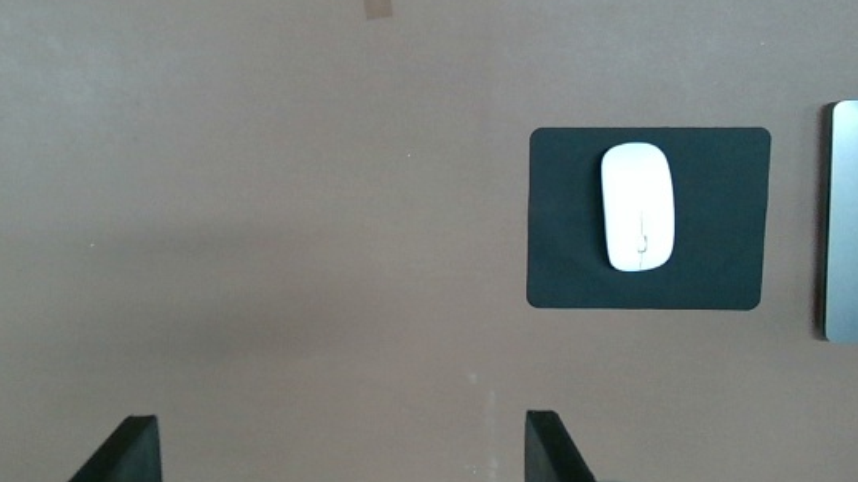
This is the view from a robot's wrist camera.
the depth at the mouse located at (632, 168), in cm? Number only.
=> 52.7
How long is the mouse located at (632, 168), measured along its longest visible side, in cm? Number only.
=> 11.2
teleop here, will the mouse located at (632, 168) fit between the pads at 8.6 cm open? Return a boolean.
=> True
